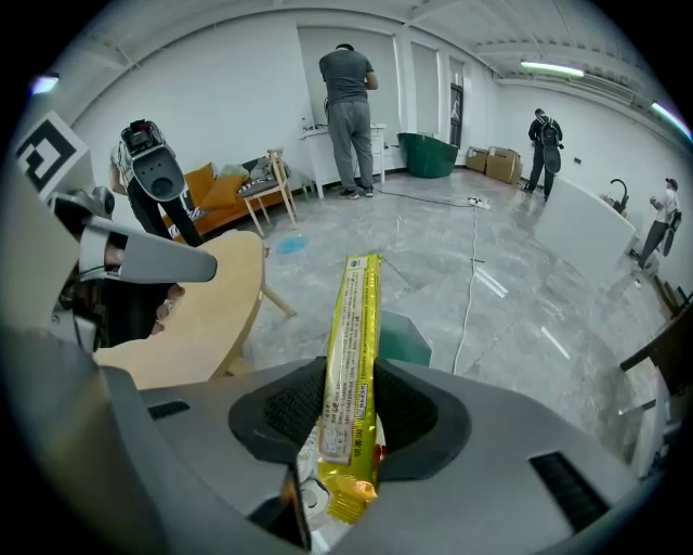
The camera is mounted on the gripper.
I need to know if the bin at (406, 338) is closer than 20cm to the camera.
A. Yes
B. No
B.
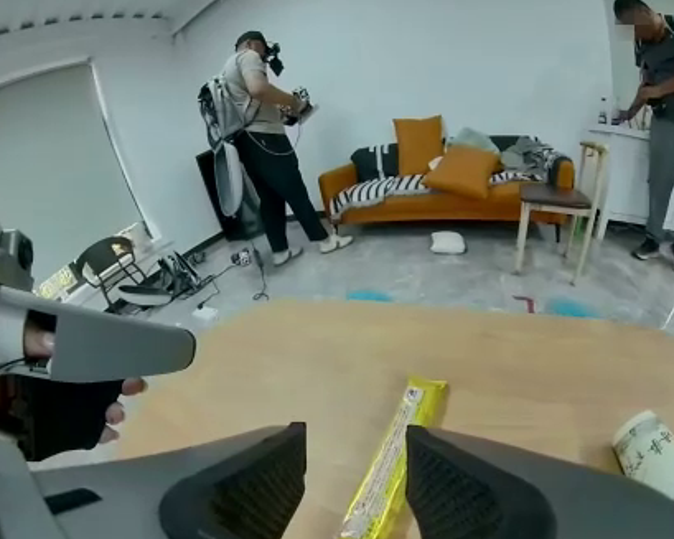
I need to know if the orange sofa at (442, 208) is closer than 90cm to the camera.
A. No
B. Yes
A.
